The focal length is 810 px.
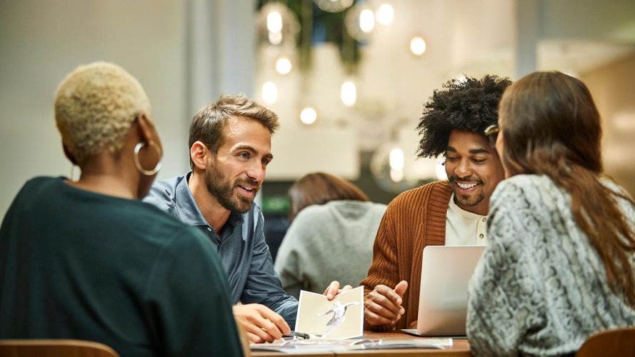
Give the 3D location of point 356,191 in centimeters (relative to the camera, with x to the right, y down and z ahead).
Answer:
(21, 7, 447)

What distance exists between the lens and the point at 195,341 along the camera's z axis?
5.52ft

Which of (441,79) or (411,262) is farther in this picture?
(441,79)

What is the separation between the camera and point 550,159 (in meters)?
2.04

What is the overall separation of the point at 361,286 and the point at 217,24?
294cm

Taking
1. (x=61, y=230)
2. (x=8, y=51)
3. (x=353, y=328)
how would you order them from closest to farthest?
(x=61, y=230)
(x=353, y=328)
(x=8, y=51)

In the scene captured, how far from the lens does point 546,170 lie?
80.0 inches

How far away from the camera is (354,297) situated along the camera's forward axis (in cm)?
252

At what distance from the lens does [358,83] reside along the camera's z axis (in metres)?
8.66

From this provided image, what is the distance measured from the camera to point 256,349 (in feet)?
7.06

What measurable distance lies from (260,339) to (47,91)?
2.75 metres

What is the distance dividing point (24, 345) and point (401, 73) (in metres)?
7.40

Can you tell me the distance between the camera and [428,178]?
8078 millimetres

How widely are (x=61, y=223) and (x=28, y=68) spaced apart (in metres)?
3.03

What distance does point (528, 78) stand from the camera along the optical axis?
2.13 m

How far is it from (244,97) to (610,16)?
3396 mm

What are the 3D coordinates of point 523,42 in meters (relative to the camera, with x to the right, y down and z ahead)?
(1.41, -0.93, 5.51)

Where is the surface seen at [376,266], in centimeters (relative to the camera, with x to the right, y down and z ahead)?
(22, 32, 294)

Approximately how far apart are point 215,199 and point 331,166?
18.3 ft

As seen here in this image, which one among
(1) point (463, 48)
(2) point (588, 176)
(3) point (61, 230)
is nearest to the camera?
(3) point (61, 230)

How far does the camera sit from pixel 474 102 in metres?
2.96

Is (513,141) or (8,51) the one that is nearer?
(513,141)

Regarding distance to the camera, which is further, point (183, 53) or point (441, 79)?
point (441, 79)
